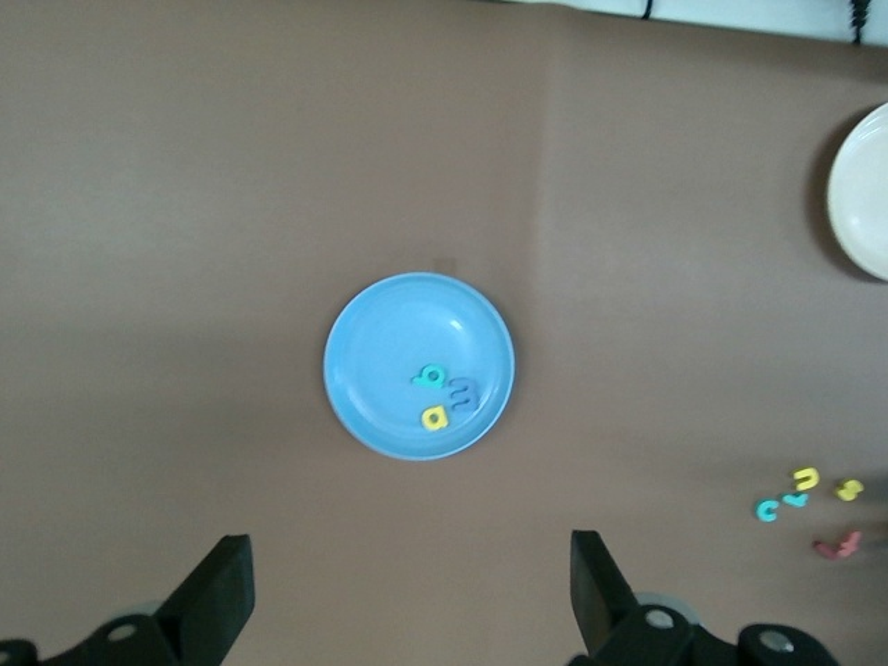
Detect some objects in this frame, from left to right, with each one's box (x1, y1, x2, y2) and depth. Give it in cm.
blue plate: [325, 273, 515, 461]; 58.3 cm
yellow letter: [420, 405, 448, 432]; 58.6 cm
yellow letter: [792, 468, 820, 491]; 61.0 cm
yellow letter: [835, 479, 864, 502]; 61.4 cm

